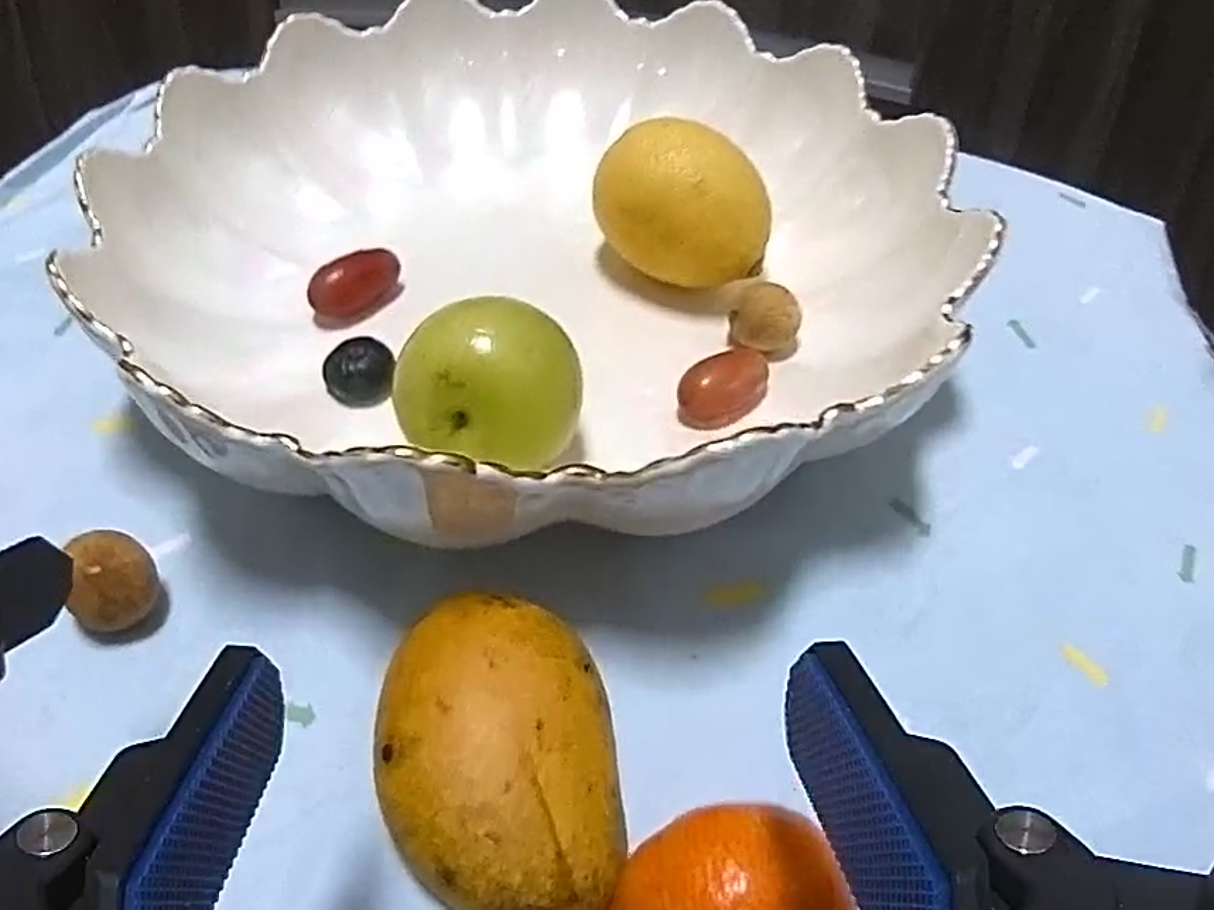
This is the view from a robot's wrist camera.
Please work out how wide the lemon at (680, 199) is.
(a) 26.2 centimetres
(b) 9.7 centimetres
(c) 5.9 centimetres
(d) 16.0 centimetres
(c)
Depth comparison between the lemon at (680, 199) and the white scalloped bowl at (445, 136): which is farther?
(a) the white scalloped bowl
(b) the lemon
(a)
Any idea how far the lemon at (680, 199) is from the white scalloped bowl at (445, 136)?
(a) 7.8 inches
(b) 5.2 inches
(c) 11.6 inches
(b)
